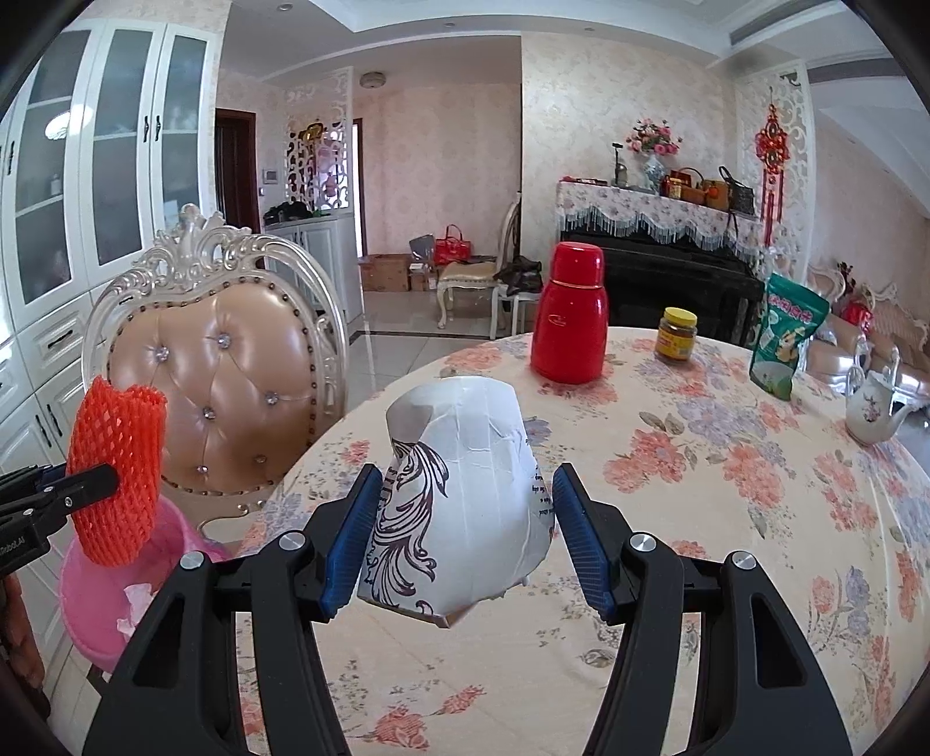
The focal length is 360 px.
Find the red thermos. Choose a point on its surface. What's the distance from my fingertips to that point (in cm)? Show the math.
Where the fingertips would meet: at (470, 482), depth ≈ 12.9 cm
Red thermos: at (570, 314), depth ≈ 56.5 cm
Ahead = object depth - fingertip depth = 56.5 - 12.9 = 43.6 cm
Right of the fingertips ≈ 16.8 cm
Down from the fingertips ≈ -15.1 cm
Total distance = √(ahead² + right² + down²) = √(43.6² + 16.8² + (-15.1)²) = 49.1 cm
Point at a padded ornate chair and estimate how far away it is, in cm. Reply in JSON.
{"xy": [227, 372], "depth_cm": 49.0}
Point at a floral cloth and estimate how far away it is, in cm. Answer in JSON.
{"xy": [697, 523], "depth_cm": 33.2}
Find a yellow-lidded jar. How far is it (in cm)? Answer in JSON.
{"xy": [675, 336], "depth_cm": 65.5}
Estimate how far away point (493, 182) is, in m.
3.43
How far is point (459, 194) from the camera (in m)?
3.55
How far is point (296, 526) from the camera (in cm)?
34.0
